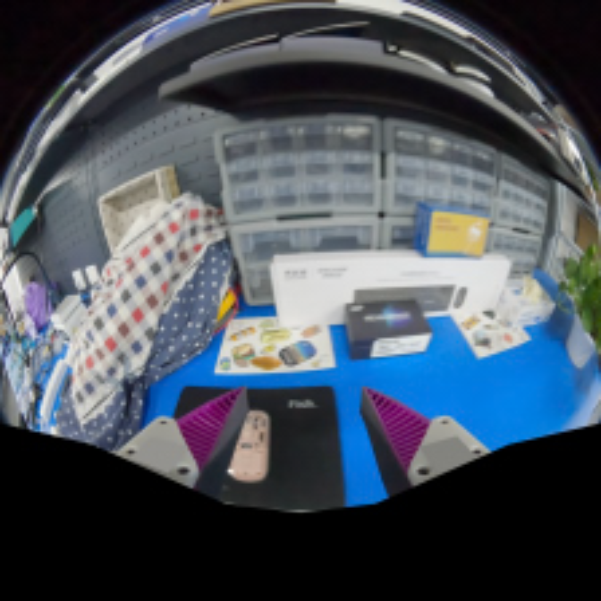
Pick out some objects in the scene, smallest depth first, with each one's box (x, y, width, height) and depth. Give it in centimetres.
1. black flat box: [174, 386, 172, 126]; 26.4 cm
2. checkered cloth: [72, 193, 153, 234]; 29.1 cm
3. clear plastic drawer cabinet: [384, 121, 112, 96]; 33.1 cm
4. yellow and blue box: [413, 201, 78, 57]; 34.4 cm
5. clear plastic drawer cabinet: [215, 115, 166, 108]; 35.2 cm
6. small black box: [346, 300, 86, 60]; 37.2 cm
7. sticker sheet: [451, 311, 80, 49]; 38.7 cm
8. checkered cloth: [56, 241, 177, 210]; 38.9 cm
9. clear plastic drawer cabinet: [381, 217, 35, 33]; 41.4 cm
10. long white box: [271, 250, 241, 77]; 41.7 cm
11. sticker sheet: [215, 317, 120, 59]; 43.8 cm
12. clear plastic drawer cabinet: [231, 217, 147, 89]; 44.2 cm

